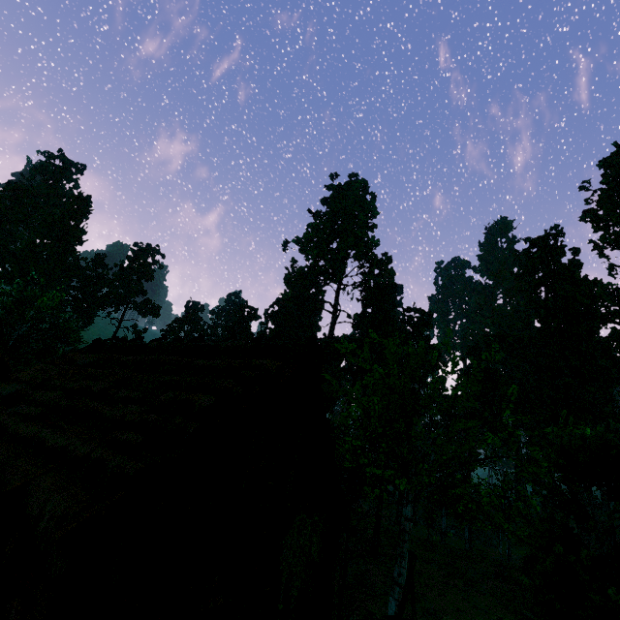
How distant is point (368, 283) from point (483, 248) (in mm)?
45082

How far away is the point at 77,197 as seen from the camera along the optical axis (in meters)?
53.7

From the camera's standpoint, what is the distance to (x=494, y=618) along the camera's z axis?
14633mm

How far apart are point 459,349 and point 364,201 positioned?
41085 mm

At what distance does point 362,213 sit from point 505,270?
4531 centimetres

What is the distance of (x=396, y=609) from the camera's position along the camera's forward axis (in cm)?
925

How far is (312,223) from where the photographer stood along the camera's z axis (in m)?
55.0

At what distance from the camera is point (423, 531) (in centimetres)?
3881

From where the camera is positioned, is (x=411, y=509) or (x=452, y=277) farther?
(x=452, y=277)

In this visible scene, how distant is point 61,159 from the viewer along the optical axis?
61.0 metres

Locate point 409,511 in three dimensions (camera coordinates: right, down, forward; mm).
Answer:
(3313, 6707, 10344)

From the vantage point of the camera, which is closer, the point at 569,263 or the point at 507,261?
the point at 569,263

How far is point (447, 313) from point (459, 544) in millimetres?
49979

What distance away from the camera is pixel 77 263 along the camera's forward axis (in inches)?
2157

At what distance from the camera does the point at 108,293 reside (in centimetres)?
5262

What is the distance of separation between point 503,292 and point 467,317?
31.7ft

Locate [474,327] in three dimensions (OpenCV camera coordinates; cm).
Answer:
(3708, 405, 7000)

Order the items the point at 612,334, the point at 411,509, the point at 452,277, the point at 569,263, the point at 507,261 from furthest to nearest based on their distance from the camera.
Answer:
1. the point at 452,277
2. the point at 507,261
3. the point at 569,263
4. the point at 612,334
5. the point at 411,509

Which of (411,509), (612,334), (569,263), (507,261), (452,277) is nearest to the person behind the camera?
(411,509)

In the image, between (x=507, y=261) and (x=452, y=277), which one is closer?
(x=507, y=261)

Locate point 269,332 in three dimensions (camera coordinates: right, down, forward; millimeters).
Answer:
(-7907, 4477, 60969)

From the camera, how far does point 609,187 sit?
35.0 meters

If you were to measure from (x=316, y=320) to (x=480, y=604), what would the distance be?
4987cm
